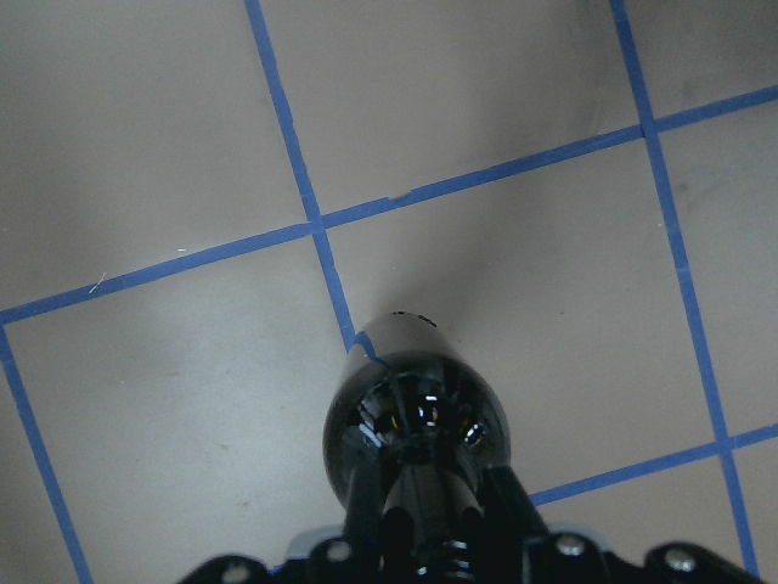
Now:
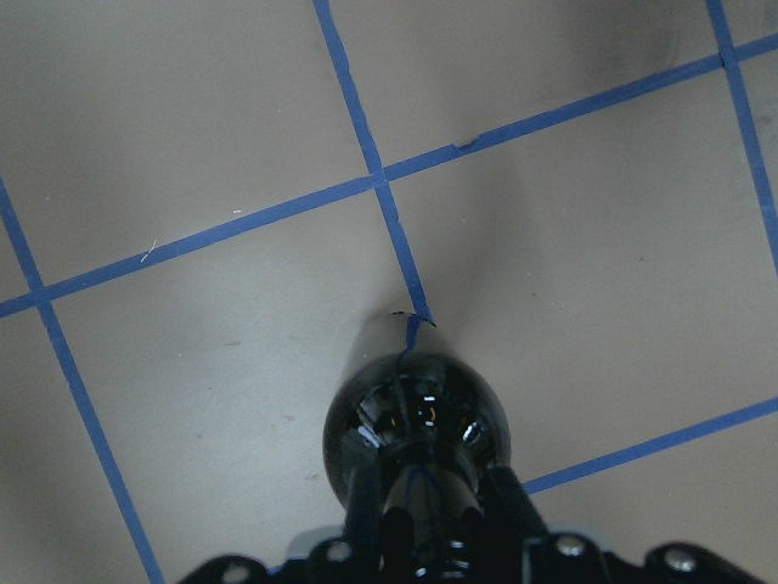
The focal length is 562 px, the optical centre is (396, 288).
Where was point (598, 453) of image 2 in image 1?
hidden
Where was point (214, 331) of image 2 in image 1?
[156, 361]
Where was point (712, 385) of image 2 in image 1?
[626, 434]
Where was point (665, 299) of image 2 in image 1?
[583, 351]
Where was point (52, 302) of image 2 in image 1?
[5, 326]
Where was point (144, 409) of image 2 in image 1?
[86, 431]
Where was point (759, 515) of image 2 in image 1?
hidden
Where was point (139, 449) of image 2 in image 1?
[79, 469]
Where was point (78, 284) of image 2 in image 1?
[30, 311]
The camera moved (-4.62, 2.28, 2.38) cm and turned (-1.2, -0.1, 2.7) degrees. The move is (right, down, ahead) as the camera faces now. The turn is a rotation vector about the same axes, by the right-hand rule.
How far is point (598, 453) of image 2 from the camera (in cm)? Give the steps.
In image 1: hidden, so can't triangulate
Depth ≈ 39.9 cm
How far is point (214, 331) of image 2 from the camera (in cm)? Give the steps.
In image 1: (156, 361)
Lens distortion: small
Without the rotation = (156, 361) rotated by (1.2, 0.1, -2.7) degrees = (161, 360)
Parallax in x = 161 − 214 = -53 px
Pixels from centre = 161 − 396 = -235 px
Depth = (focal length × move right − pixels from centre × move ahead) / parallax = (562 × (-4.62) − (-235) × 2.38) / (-53) = (-2596.44 − (-559.3)) / (-53) = -2037.14 / (-53) = 38.4 cm
